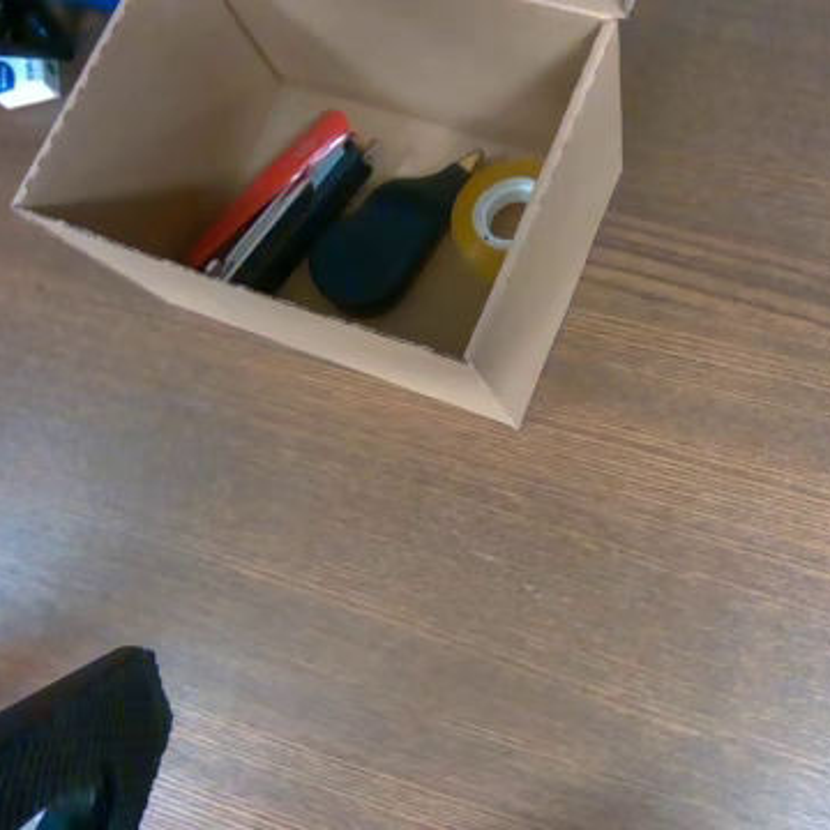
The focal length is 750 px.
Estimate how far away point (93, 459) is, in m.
0.36
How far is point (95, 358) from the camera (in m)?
0.38
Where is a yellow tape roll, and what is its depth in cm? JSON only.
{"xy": [501, 185], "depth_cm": 34.1}
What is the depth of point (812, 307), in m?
0.33
